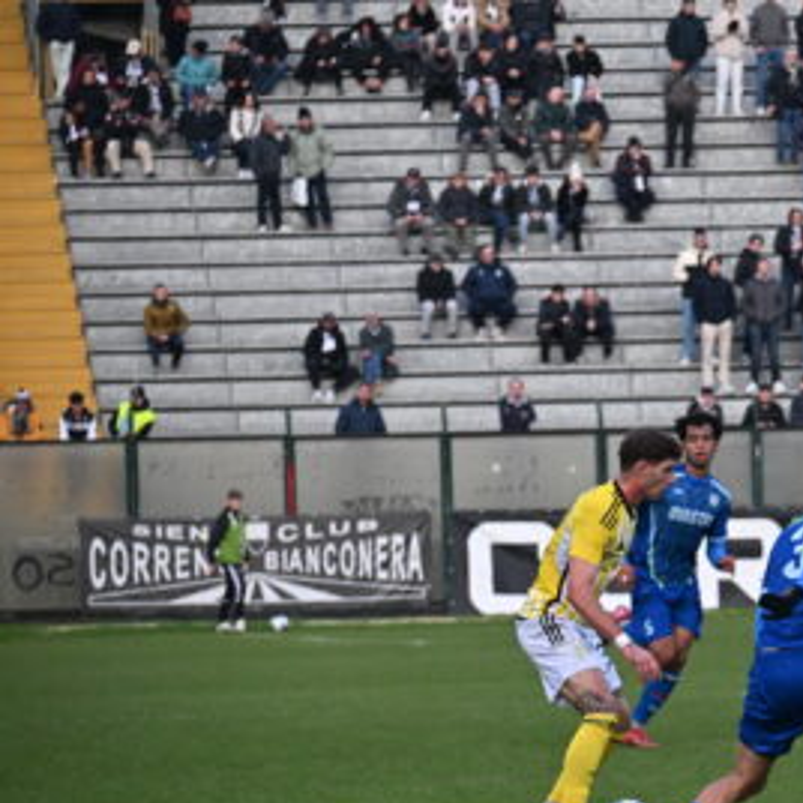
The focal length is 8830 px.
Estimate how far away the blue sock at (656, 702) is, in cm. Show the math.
Edge pixels: (668, 670), (637, 725)
True size ≈ 31.4 cm
Size in the image = √((668 − 637)² + (725 − 670)²) = 63 px
Depth = focal length × true size ÷ size in the image = 8830 × 31.4 ÷ 63 = 4401.0 cm
